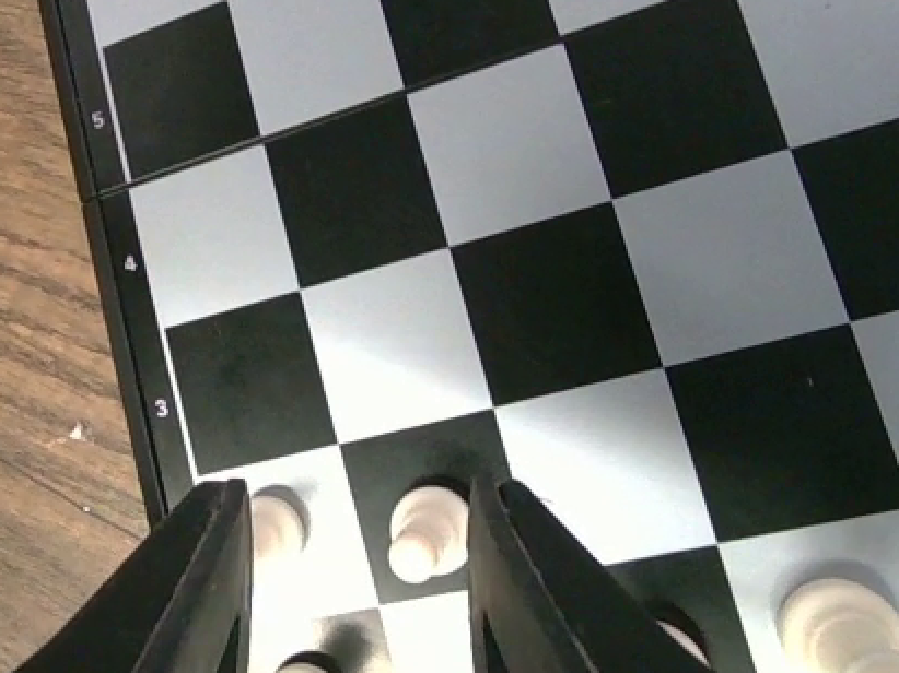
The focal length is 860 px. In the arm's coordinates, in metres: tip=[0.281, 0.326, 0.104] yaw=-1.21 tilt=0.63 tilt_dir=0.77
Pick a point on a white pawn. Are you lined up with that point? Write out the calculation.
White pawn: pixel (427, 551)
Spot straight below the gripper: (458, 453)
Error right in the image: about -0.005 m
Error up in the image: about -0.016 m
Image right, in the arm's axes = (cos(yaw), sin(yaw)) = (cos(-1.21), sin(-1.21)) = (0.353, -0.936)
Image up, in the arm's axes = (-sin(yaw), cos(yaw)) = (0.936, 0.353)
Move = error right * image right + error up * image up = -0.005 * (0.353, -0.936) + (-0.016) * (0.936, 0.353) = (-0.017, -0.001) m
Target = tip + move = (0.281, 0.326) + (-0.017, -0.001) = (0.264, 0.325) m
Length of the move = sqrt((-0.017)^2 + (-0.001)^2) = 0.017 m
Lined up (within 0.02 m)? 0.017 < 0.02, so yes
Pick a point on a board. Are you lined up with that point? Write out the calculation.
Board: pixel (558, 114)
Spot straight below the gripper: (458, 453)
Error right in the image: about 0.020 m
Error up in the image: about 0.064 m
Image right, in the arm's axes = (cos(yaw), sin(yaw)) = (cos(-1.21), sin(-1.21)) = (0.353, -0.936)
Image up, in the arm's axes = (-sin(yaw), cos(yaw)) = (0.936, 0.353)
Move = error right * image right + error up * image up = 0.020 * (0.353, -0.936) + 0.064 * (0.936, 0.353) = (0.067, 0.004) m
Target = tip + move = (0.281, 0.326) + (0.067, 0.004) = (0.348, 0.330) m
Length of the move = sqrt(0.067^2 + 0.004^2) = 0.067 m
Lined up (within 0.02 m)? 0.067 >= 0.02, so no
